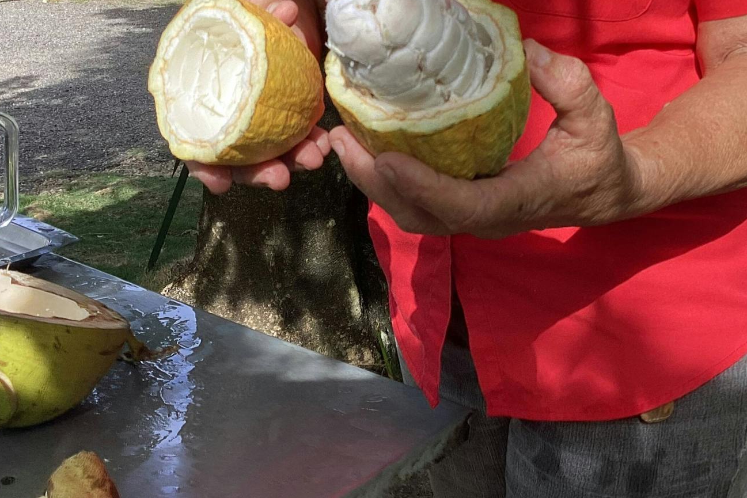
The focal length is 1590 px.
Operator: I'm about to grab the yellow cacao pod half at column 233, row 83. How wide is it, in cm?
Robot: 9.7 centimeters
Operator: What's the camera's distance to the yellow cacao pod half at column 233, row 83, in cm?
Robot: 93.9 centimeters
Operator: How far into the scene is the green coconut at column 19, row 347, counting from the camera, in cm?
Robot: 88.3 centimeters
